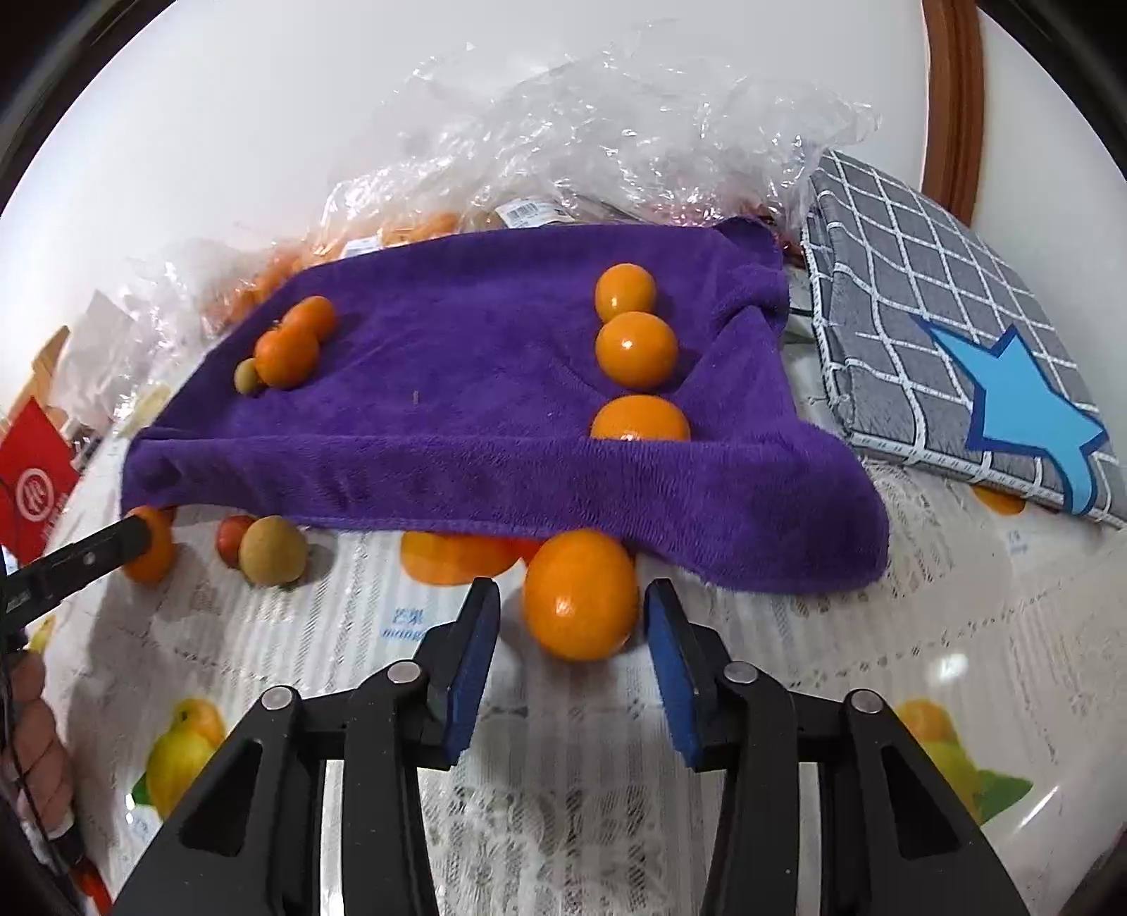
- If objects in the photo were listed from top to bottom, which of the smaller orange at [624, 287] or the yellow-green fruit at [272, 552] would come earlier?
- the smaller orange
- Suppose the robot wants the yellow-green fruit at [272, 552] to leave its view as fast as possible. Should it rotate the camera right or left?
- right
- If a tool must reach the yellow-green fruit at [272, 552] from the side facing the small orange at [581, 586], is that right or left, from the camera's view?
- right
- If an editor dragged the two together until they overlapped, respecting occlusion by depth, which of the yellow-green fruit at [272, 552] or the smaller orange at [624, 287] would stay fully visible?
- the yellow-green fruit
